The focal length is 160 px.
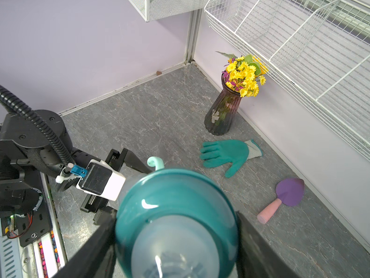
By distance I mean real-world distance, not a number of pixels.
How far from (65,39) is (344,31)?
27.88 inches

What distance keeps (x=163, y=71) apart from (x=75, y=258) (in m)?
0.777

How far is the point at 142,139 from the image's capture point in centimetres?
55.8

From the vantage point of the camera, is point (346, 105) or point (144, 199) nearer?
point (144, 199)

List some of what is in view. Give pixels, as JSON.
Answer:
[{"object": "teal collar", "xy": [167, 190]}]

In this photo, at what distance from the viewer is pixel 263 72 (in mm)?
397

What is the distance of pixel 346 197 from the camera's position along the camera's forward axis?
48.9 cm

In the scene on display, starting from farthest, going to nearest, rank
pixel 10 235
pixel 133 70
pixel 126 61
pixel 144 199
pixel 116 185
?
pixel 133 70 → pixel 126 61 → pixel 10 235 → pixel 116 185 → pixel 144 199

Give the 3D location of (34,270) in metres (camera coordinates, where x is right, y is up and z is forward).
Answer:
(-0.369, -0.299, 0.365)

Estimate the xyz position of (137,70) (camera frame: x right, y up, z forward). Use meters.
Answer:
(-0.211, 0.283, 0.669)

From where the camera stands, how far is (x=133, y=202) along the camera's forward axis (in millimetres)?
79

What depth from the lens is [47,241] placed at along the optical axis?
15.40 inches

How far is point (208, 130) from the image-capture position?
1.962 ft

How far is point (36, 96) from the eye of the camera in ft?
1.646

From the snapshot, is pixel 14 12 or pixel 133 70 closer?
pixel 14 12

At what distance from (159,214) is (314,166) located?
61.2 centimetres

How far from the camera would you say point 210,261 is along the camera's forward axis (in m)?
0.073

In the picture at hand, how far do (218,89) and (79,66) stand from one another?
1.824 feet
